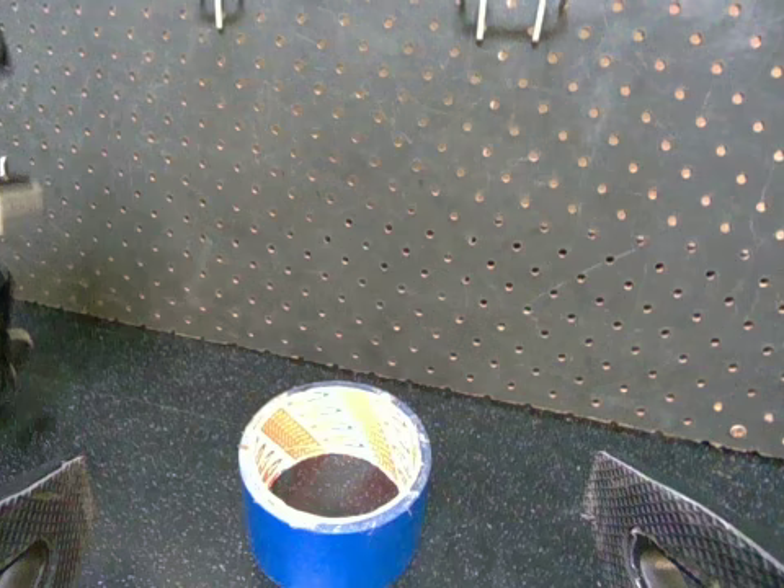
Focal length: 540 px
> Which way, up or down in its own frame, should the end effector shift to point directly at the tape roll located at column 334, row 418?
Down.
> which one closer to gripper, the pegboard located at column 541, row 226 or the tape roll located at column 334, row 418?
The tape roll.
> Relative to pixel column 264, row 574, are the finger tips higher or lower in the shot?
Higher.
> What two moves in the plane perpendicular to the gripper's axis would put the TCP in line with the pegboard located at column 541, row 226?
11.3 cm right; 3.6 cm down.
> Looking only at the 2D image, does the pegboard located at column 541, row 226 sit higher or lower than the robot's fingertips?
Higher.
